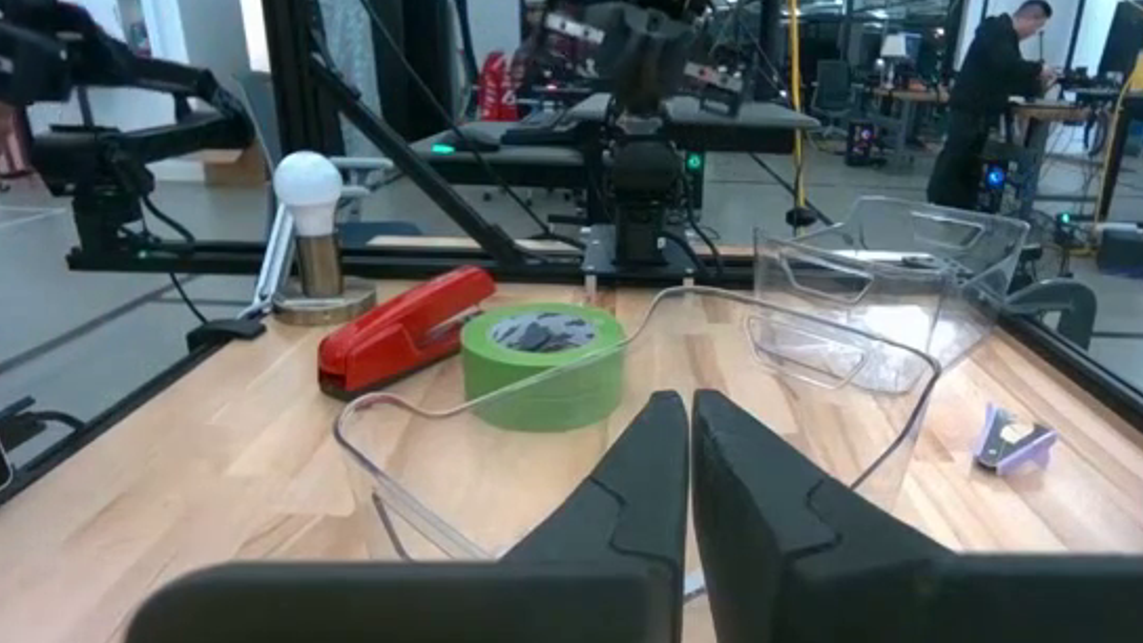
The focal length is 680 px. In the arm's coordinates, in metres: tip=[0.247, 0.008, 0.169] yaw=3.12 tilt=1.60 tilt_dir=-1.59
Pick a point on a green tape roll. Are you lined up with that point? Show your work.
Green tape roll: pixel (522, 339)
Where the gripper would land if lowered straight down: below the picture
Gap right in the picture ≈ -0.082 m
Gap up in the picture ≈ 0.369 m
Picture right, in the arm's axes = (cos(yaw), sin(yaw)) = (cos(3.12), sin(3.12)) = (-1.000, 0.022)
Picture up, in the arm's axes = (-sin(yaw), cos(yaw)) = (-0.022, -1.000)
Move = gap right × picture right + gap up × picture up = -0.082 × (-1.000, 0.022) + 0.369 × (-0.022, -1.000) = (0.074, -0.371) m
Target = tip + move = (0.247, 0.008) + (0.074, -0.371) = (0.321, -0.363) m
Length of the move = √(0.074² + (-0.371)²) = 0.378 m
Lined up (within 0.02 m)? 0.378 ≥ 0.02, so no
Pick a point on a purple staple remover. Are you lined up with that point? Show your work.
Purple staple remover: pixel (1003, 452)
Where the gripper would land if lowered straight down: below the picture
Gap right in the picture ≈ 0.239 m
Gap up in the picture ≈ 0.285 m
Picture right, in the arm's axes = (cos(yaw), sin(yaw)) = (cos(3.12), sin(3.12)) = (-1.000, 0.022)
Picture up, in the arm's axes = (-sin(yaw), cos(yaw)) = (-0.022, -1.000)
Move = gap right × picture right + gap up × picture up = 0.239 × (-1.000, 0.022) + 0.285 × (-0.022, -1.000) = (-0.245, -0.280) m
Target = tip + move = (0.247, 0.008) + (-0.245, -0.280) = (0.002, -0.272) m
Length of the move = √((-0.245)² + (-0.280)²) = 0.372 m
Lined up (within 0.02 m)? 0.372 ≥ 0.02, so no
